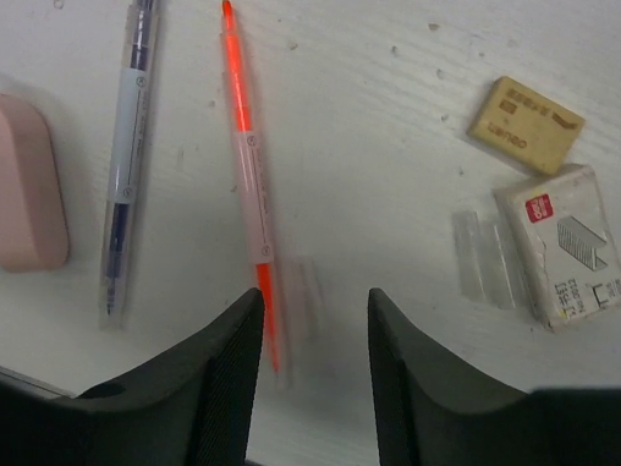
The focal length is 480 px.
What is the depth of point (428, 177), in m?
0.176
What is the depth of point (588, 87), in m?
0.168
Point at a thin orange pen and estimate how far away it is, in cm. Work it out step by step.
Location: (249, 169)
Opposite edges: (224, 0), (279, 365)
Size in pixels = √((279 − 224)² + (365 − 0)²) = 369 px
Actual size ≈ 13.6 cm
Depth = focal length × actual size ÷ size in pixels = 480 × 13.6 ÷ 369 = 17.7 cm
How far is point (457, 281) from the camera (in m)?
0.182
